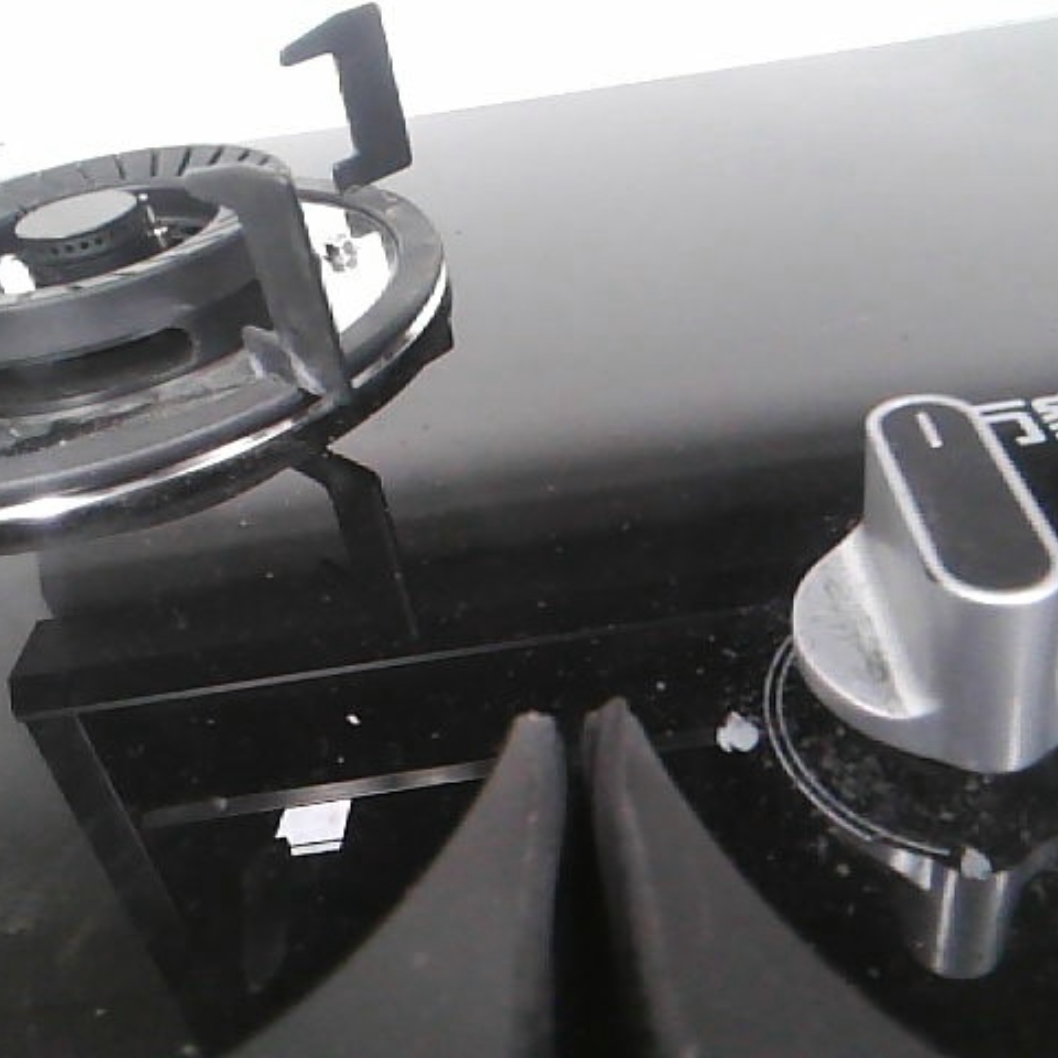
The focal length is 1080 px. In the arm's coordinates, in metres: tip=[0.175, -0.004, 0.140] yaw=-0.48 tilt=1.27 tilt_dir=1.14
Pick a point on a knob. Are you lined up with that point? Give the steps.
Knob: at (959, 583)
Spot straight below the gripper: (595, 950)
Error right in the image ≈ 0.046 m
Error up in the image ≈ 0.023 m
Image right, in the arm's axes = (cos(yaw), sin(yaw)) = (cos(-0.48), sin(-0.48)) = (0.887, -0.462)
Image up, in the arm's axes = (-sin(yaw), cos(yaw)) = (0.462, 0.887)
Move = error right · image right + error up · image up = 0.046 · (0.887, -0.462) + 0.023 · (0.462, 0.887) = (0.051, -0.001) m
New position = tip + move = (0.175, -0.004) + (0.051, -0.001) = (0.226, -0.005) m
Distance to move = √(0.051² + (-0.001)²) = 0.051 m
Lined up (within 0.02 m)? 0.051 ≥ 0.02, so no
